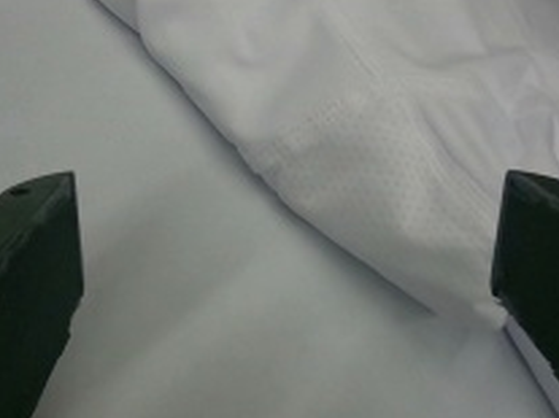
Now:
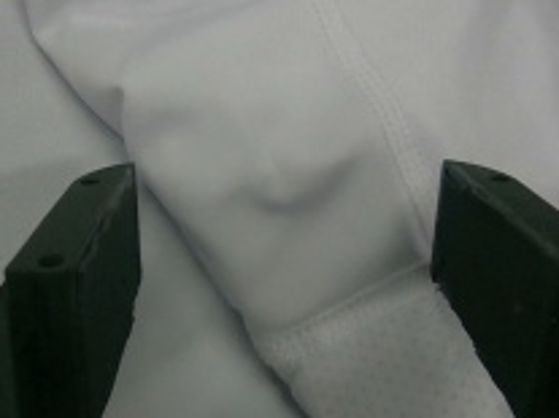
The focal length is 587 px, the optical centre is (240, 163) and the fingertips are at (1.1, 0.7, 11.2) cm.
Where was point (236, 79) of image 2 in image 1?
out of view
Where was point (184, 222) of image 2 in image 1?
[187, 81]
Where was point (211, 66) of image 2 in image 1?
out of view
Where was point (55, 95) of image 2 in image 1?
[85, 7]
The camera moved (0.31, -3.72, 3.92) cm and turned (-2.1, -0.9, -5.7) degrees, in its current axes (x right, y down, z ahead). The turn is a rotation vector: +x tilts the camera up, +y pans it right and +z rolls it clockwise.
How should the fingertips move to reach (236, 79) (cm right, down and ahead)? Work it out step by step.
Match in image 1: out of view, so can't triangulate
Depth ~ 9.8 cm
Right of the camera = (x - centre x) * depth / focal length = (236 - 240) * 9.8 / 587 = -0.1 cm
Down from the camera = (y - centre y) * depth / focal length = (79 - 163) * 9.8 / 587 = -1.4 cm
From the fingertips = (right, down, depth) - fingertips = (-0.1, -1.4, 9.8) - (1.1, 0.7, 11.2) = (-1.2, -2.1, -1.4) cm
Is that point where the fingertips would close? no
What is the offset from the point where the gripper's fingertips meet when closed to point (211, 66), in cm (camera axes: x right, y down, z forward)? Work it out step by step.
Match in image 1: out of view, so can't triangulate
Depth ~ 10.0 cm
Right of the camera = (x - centre x) * depth / focal length = (211 - 240) * 10.0 / 587 = -0.5 cm
Down from the camera = (y - centre y) * depth / focal length = (66 - 163) * 10.0 / 587 = -1.7 cm
From the fingertips = (right, down, depth) - fingertips = (-0.5, -1.7, 10.0) - (1.1, 0.7, 11.2) = (-1.6, -2.4, -1.2) cm
Is that point where the fingertips would close? no
